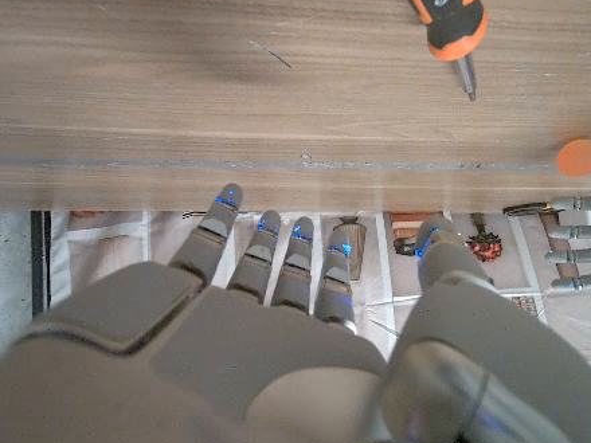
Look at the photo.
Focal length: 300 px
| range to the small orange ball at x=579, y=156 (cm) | 36.6 |
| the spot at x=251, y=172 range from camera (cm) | 45.1 |
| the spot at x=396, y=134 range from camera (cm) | 35.3 |
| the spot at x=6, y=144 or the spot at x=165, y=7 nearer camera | spot at x=165, y=7 |
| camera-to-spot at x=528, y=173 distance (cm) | 48.5 |
